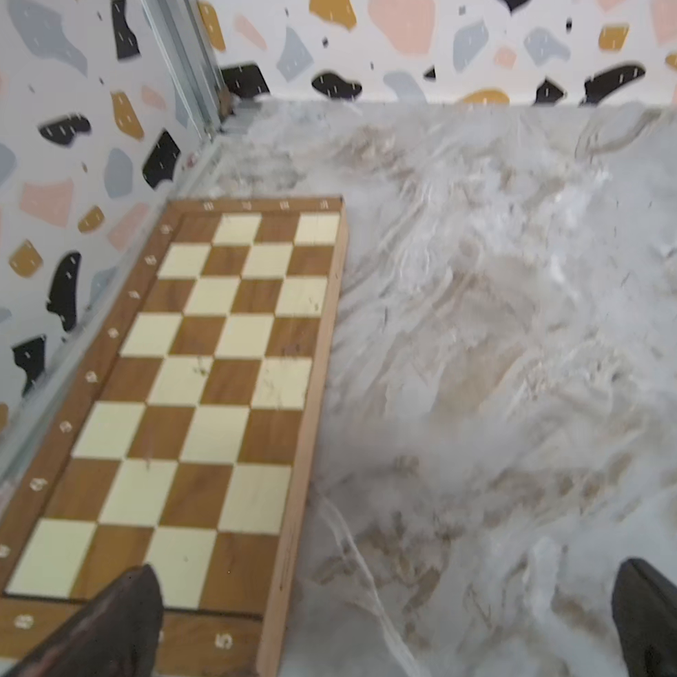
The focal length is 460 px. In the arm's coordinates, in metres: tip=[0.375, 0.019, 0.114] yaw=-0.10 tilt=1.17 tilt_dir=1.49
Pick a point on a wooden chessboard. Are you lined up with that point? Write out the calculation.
Wooden chessboard: at (194, 408)
Going straight down, the gripper lands at: (407, 659)
Gap right in the image ≈ -0.094 m
Gap up in the image ≈ 0.089 m
Image right, in the arm's axes = (cos(yaw), sin(yaw)) = (cos(-0.10), sin(-0.10)) = (0.995, -0.100)
Image up, in the arm's axes = (-sin(yaw), cos(yaw)) = (0.100, 0.995)
Move = gap right * image right + gap up * image up = -0.094 * (0.995, -0.100) + 0.089 * (0.100, 0.995) = (-0.085, 0.098) m
Goal = tip + move = (0.375, 0.019) + (-0.085, 0.098) = (0.290, 0.117) m
Distance to move = sqrt((-0.085)^2 + 0.098^2) = 0.130 m
Lined up (within 0.02 m)? 0.130 >= 0.02, so no
